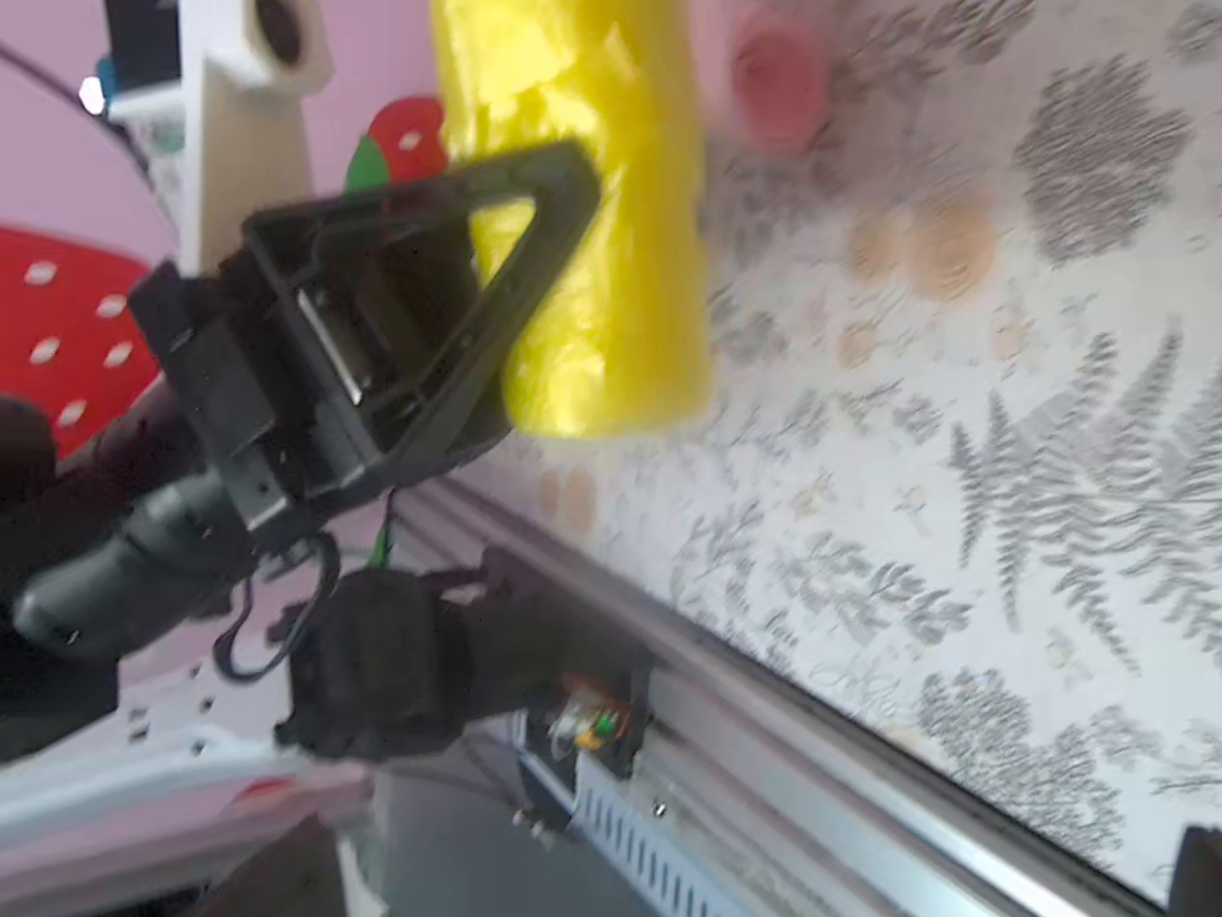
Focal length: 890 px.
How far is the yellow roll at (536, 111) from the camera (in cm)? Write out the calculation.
Actual size: about 6.0 cm
Edge pixels: (445, 124), (699, 89)
Size in the image = sqrt((699 - 445)^2 + (124 - 89)^2) = 256 px
Depth = focal length * actual size / size in the image = 890 * 6.0 / 256 = 20.9 cm
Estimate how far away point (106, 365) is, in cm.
64.3
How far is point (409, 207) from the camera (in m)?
0.204
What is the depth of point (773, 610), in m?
0.405
